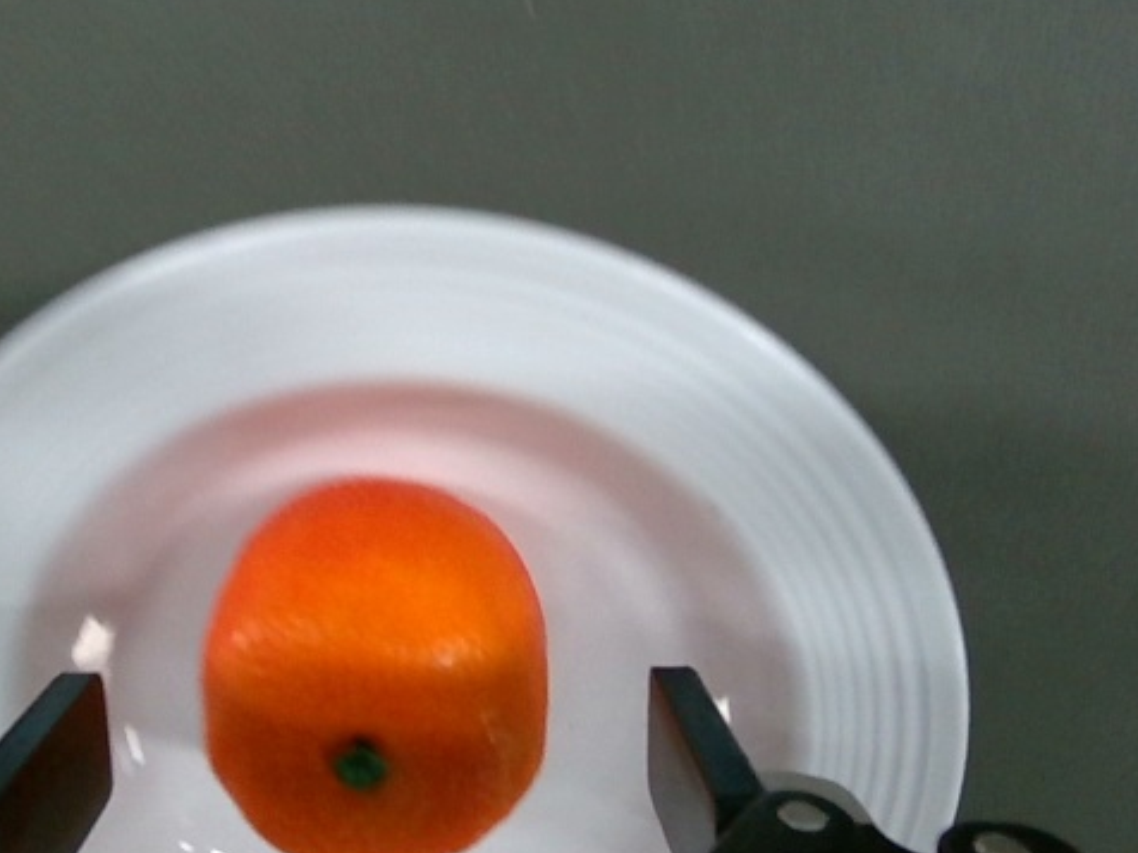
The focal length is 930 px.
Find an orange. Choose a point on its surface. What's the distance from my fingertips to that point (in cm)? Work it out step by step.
Where the fingertips would meet: at (381, 730), depth ≈ 16.4 cm
Orange: at (376, 670), depth ≈ 14.1 cm
Forward = object depth - fingertip depth = 14.1 - 16.4 = -2.3 cm
Right of the fingertips ≈ 0.1 cm
Down from the fingertips ≈ -1.8 cm
Straight-line distance = √(forward² + right² + down²) = √((-2.3)² + 0.1² + (-1.8)²) = 2.9 cm
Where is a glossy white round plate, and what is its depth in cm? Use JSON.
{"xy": [706, 514], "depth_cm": 17.5}
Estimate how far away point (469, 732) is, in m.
0.144
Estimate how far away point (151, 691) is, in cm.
19.8
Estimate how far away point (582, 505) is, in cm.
18.5
